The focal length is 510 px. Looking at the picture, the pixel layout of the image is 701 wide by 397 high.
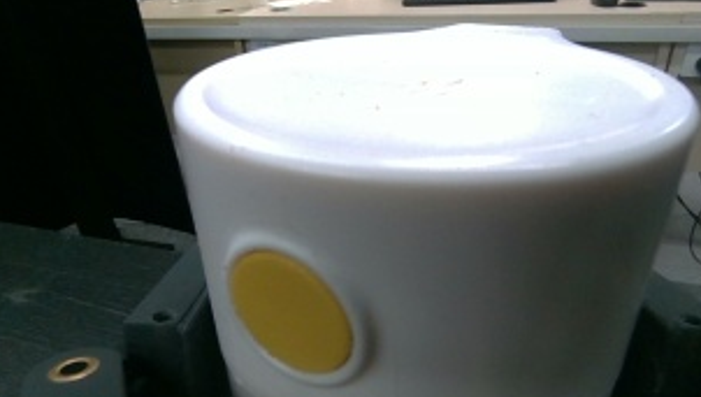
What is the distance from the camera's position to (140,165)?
1.04 meters

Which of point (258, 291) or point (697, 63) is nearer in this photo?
point (258, 291)

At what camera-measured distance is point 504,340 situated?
0.183 feet

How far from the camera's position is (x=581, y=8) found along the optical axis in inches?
56.68

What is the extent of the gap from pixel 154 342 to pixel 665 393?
7.5 cm

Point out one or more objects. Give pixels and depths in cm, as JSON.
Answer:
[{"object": "white-lidded jar", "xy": [432, 263], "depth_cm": 5.1}]

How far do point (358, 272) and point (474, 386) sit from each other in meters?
0.02

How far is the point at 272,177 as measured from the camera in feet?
0.17

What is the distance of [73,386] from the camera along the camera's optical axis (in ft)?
0.21

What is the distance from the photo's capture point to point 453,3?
1557mm

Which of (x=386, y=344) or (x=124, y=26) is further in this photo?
(x=124, y=26)

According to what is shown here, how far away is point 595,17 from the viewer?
1.33m

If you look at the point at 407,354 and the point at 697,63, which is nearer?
the point at 407,354

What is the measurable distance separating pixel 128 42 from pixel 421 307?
3.360 feet

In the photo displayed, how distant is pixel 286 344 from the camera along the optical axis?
62 mm

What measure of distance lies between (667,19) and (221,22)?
1.22 m

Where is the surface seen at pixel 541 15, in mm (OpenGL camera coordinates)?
(514, 490, -1375)

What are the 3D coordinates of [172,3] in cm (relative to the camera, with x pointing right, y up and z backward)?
(-64.4, 70.6, -187.5)
